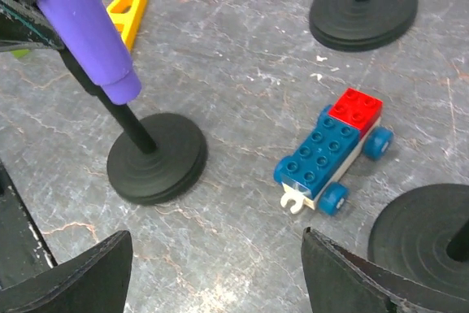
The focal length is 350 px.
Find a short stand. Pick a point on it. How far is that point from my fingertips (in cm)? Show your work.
Where the fingertips would meet: at (216, 236), depth ≈ 15.0 cm
Short stand: at (354, 24), depth ≈ 35.9 cm
Forward = object depth - fingertip depth = 35.9 - 15.0 = 20.9 cm
Right of the fingertips ≈ 14.0 cm
Down from the fingertips ≈ -19.3 cm
Distance = sqrt(forward^2 + right^2 + down^2) = sqrt(20.9^2 + 14.0^2 + (-19.3)^2) = 31.7 cm
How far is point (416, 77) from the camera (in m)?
0.331
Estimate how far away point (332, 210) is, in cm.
28.1
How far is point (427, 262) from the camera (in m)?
0.249
